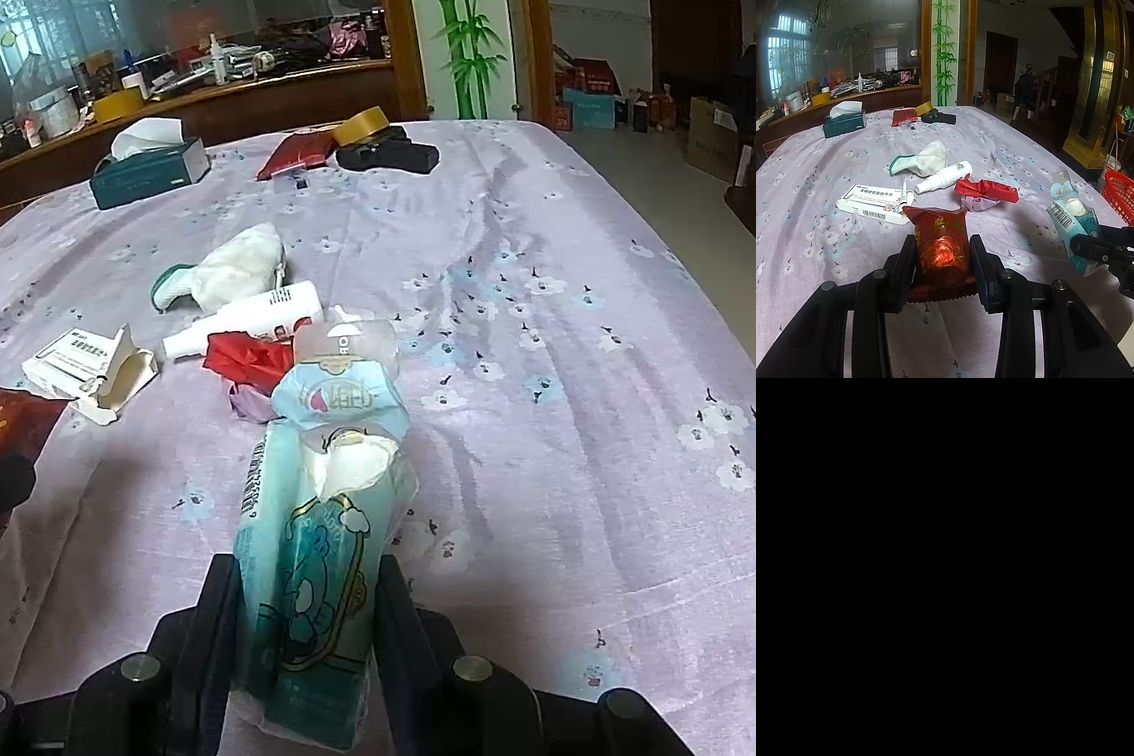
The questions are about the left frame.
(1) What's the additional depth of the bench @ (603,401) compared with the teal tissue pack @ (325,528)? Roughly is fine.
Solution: 136 millimeters.
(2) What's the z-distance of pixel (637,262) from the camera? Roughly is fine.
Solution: 340 millimeters.
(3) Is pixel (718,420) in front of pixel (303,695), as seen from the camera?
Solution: No.
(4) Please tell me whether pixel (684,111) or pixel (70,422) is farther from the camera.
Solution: Pixel (684,111).
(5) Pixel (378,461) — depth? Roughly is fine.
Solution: 118 millimeters.
